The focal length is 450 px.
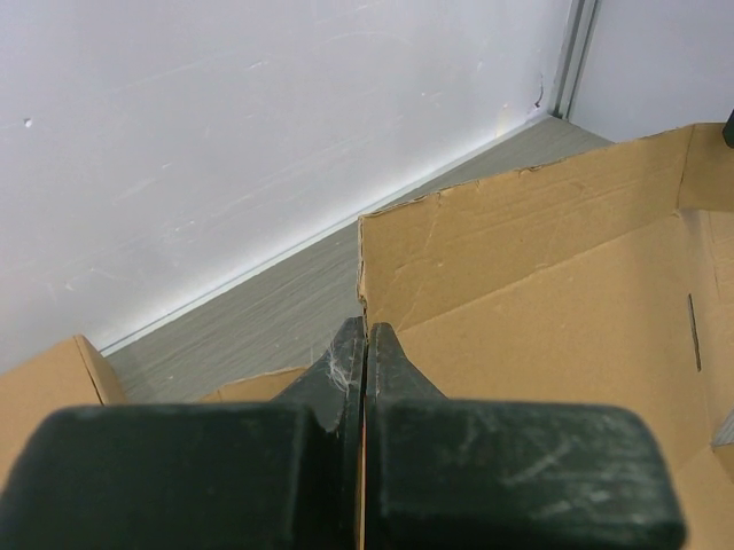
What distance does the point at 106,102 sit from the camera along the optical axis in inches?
14.69

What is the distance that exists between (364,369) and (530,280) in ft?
0.511

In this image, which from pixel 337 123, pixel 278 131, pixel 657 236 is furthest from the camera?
pixel 337 123

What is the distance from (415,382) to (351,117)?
0.485 metres

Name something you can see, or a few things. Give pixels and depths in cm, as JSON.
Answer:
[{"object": "white back wall", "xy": [229, 138], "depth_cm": 45.4}]

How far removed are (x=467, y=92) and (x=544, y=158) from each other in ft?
0.485

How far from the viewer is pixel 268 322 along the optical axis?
19.13 inches

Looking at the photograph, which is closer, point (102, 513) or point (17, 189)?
point (102, 513)

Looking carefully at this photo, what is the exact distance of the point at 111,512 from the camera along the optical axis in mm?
30

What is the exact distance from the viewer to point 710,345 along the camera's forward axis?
31.8cm

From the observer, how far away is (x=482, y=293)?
217mm

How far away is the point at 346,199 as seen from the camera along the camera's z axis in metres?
0.593

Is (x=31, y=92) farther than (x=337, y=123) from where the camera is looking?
No

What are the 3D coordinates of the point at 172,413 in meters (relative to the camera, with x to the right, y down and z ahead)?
(-0.015, 0.011, 0.035)

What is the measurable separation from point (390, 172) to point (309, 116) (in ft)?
0.517

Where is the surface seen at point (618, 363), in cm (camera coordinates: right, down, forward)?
(15.2, 5.3, 27.1)

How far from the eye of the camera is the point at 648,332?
11.14 inches

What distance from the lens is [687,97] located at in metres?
0.606
